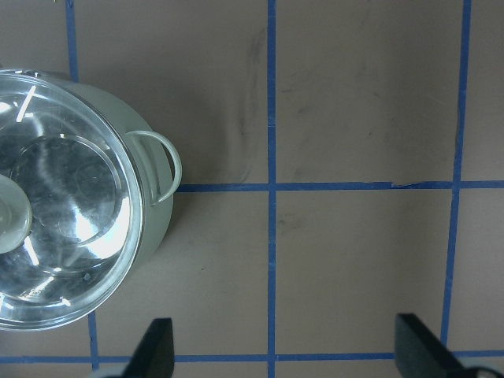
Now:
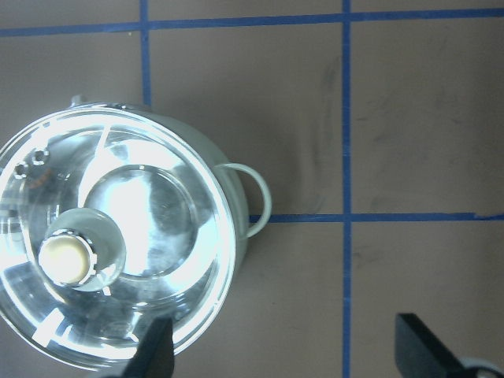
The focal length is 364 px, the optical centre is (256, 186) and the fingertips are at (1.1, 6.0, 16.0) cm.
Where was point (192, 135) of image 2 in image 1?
[109, 103]
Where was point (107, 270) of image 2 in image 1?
[11, 233]
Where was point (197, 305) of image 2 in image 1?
[111, 269]
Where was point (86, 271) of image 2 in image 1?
out of view
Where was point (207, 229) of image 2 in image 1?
[127, 197]
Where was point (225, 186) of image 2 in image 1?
[135, 152]
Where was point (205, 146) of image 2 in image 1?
[121, 114]
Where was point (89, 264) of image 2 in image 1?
out of view
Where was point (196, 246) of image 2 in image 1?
[120, 215]
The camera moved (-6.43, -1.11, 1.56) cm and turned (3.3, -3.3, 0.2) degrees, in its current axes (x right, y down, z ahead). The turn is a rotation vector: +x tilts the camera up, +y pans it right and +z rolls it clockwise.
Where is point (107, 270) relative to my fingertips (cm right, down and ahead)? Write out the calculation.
Match in image 1: (11, 233)
Lens distortion: small
Without the rotation = (11, 233) rotated by (-3.3, 3.3, -0.2) degrees = (39, 253)
Disparity in x = 39 - 107 = -68 px
Pixels from centre = 39 - 256 = -217 px
Depth = (focal length * move right - pixels from centre * move ahead) / disparity = (364 * (-6.43) - (-217) * 1.56) / (-68) = (-2340.52 - (-338.52)) / (-68) = -2002 / (-68) = 29.4 cm
Right of the camera = (x - centre x) * depth / focal length = (107 - 256) * 29.4 / 364 = -12.0 cm
Down from the camera = (y - centre y) * depth / focal length = (270 - 186) * 29.4 / 364 = 6.8 cm
From the fingertips = (right, down, depth) - fingertips = (-12.0, 6.8, 29.4) - (1.1, 6.0, 16.0) = (-13.1, 0.8, 13.4) cm
If I closed now, would that point be between the fingertips? no
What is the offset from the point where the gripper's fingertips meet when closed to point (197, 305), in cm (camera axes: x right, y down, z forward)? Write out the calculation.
Match in image 1: (111, 269)
Lens distortion: small
Without the rotation = (111, 269) rotated by (-3.3, 3.3, -0.2) degrees = (133, 290)
Disparity in x = 133 - 197 = -64 px
Pixels from centre = 133 - 256 = -123 px
Depth = (focal length * move right - pixels from centre * move ahead) / disparity = (364 * (-6.43) - (-123) * 1.56) / (-64) = (-2340.52 - (-191.88)) / (-64) = -2148.64 / (-64) = 33.6 cm
Right of the camera = (x - centre x) * depth / focal length = (197 - 256) * 33.6 / 364 = -5.4 cm
Down from the camera = (y - centre y) * depth / focal length = (305 - 186) * 33.6 / 364 = 11.0 cm
From the fingertips = (right, down, depth) - fingertips = (-5.4, 11.0, 33.6) - (1.1, 6.0, 16.0) = (-6.5, 5.0, 17.6) cm
If I closed now, would that point be between the fingertips? no
